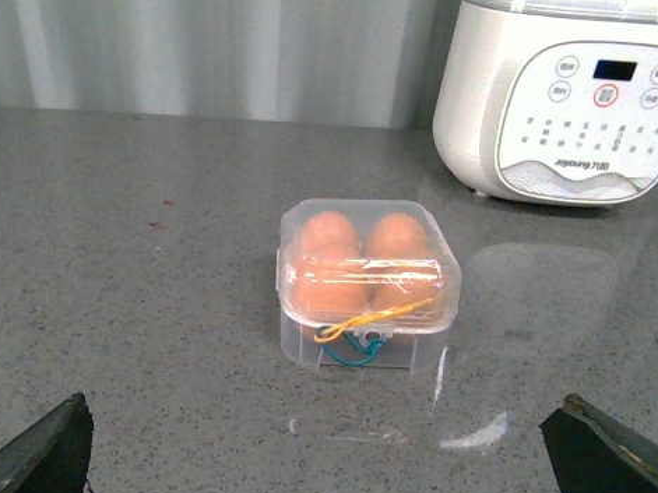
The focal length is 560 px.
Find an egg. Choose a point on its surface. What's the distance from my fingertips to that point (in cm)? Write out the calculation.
Where the fingertips would meet: pixel (317, 415), depth ≈ 10.2 cm
Egg: pixel (398, 236), depth ≈ 33.0 cm
Forward = object depth - fingertip depth = 33.0 - 10.2 = 22.8 cm
Right of the fingertips ≈ 6.8 cm
Down from the fingertips ≈ -5.7 cm
Distance = √(forward² + right² + down²) = √(22.8² + 6.8² + (-5.7)²) = 24.5 cm
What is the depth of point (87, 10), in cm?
69.0
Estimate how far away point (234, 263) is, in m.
0.414
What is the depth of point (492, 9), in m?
0.471
